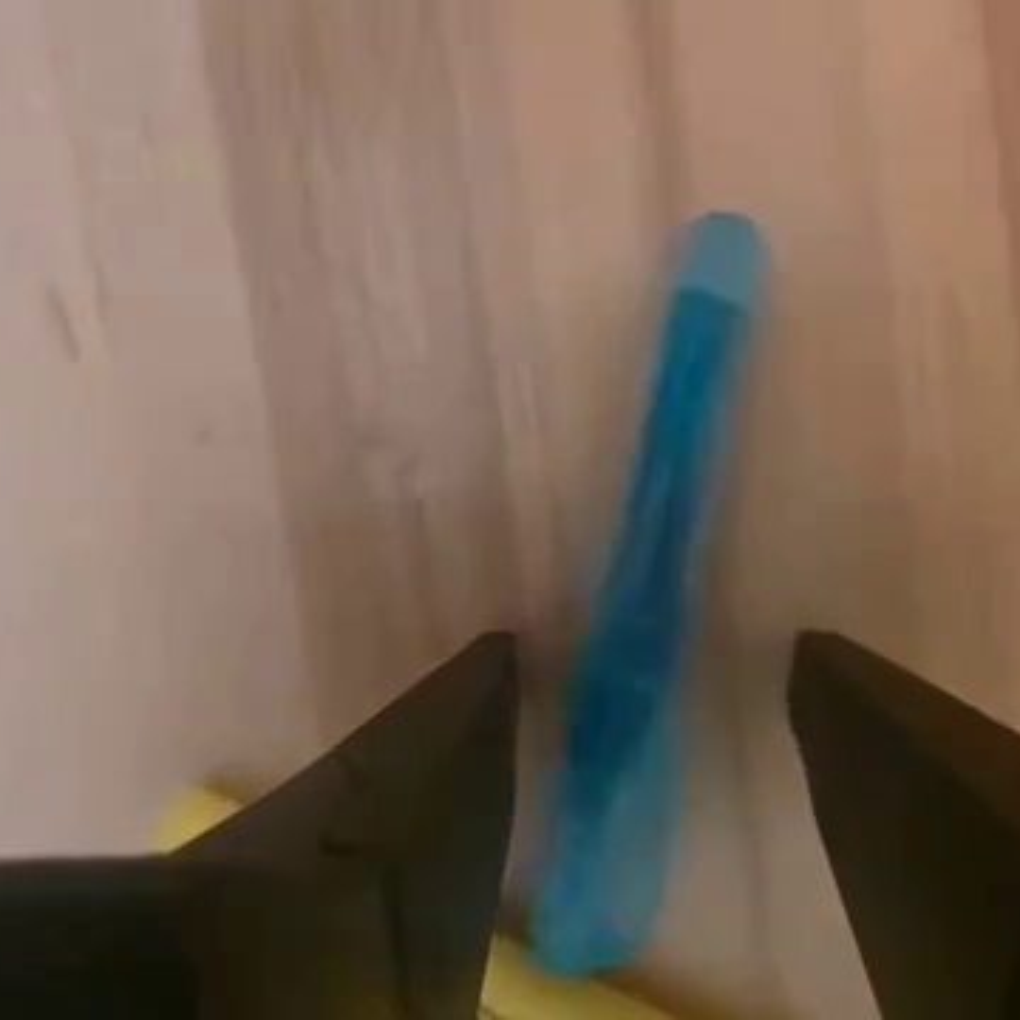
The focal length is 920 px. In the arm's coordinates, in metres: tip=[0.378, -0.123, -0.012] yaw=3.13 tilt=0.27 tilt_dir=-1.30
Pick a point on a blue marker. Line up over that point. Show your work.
Blue marker: pixel (653, 579)
Where the gripper would land: (667, 671)
Error right in the picture ≈ -0.002 m
Error up in the picture ≈ 0.011 m
Picture right, in the arm's axes = (cos(yaw), sin(yaw)) = (cos(3.13), sin(3.13)) = (-1.000, 0.012)
Picture up, in the arm's axes = (-sin(yaw), cos(yaw)) = (-0.012, -1.000)
Move = error right × picture right + error up × picture up = -0.002 × (-1.000, 0.012) + 0.011 × (-0.012, -1.000) = (0.002, -0.011) m
Target = tip + move = (0.378, -0.123) + (0.002, -0.011) = (0.380, -0.134) m
Length of the move = √(0.002² + (-0.011)²) = 0.011 m
Lined up before the move (within 0.02 m)? 0.011 < 0.02, so yes
